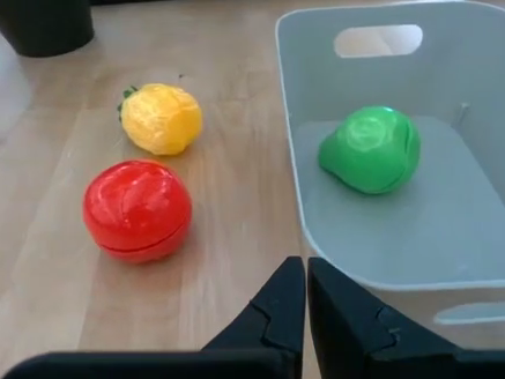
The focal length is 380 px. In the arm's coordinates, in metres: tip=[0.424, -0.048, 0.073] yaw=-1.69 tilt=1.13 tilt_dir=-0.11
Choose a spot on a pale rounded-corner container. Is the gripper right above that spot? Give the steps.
Pale rounded-corner container: at (495, 249)
Spot straight below the gripper: (300, 378)
Gap right in the picture: about 0.111 m
Gap up in the picture: about 0.066 m
Picture right, in the arm's axes = (cos(yaw), sin(yaw)) = (cos(-1.69), sin(-1.69)) = (-0.119, -0.993)
Picture up, in the arm's axes = (-sin(yaw), cos(yaw)) = (0.993, -0.119)
Move = gap right * picture right + gap up * picture up = 0.111 * (-0.119, -0.993) + 0.066 * (0.993, -0.119) = (0.052, -0.118) m
Target = tip + move = (0.424, -0.048) + (0.052, -0.118) = (0.476, -0.166) m
Distance to move = sqrt(0.052^2 + (-0.118)^2) = 0.129 m
Lined up (within 0.02 m)? 0.129 >= 0.02, so no
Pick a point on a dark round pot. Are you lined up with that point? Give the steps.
Dark round pot: at (45, 27)
Spot straight below the gripper: (300, 378)
Gap right in the picture: about -0.226 m
Gap up in the picture: about 0.306 m
Picture right, in the arm's axes = (cos(yaw), sin(yaw)) = (cos(-1.69), sin(-1.69)) = (-0.119, -0.993)
Picture up, in the arm's axes = (-sin(yaw), cos(yaw)) = (0.993, -0.119)
Move = gap right * picture right + gap up * picture up = -0.226 * (-0.119, -0.993) + 0.306 * (0.993, -0.119) = (0.331, 0.188) m
Target = tip + move = (0.424, -0.048) + (0.331, 0.188) = (0.755, 0.140) m
Distance to move = sqrt(0.331^2 + 0.188^2) = 0.381 m
Lined up (within 0.02 m)? 0.381 >= 0.02, so no
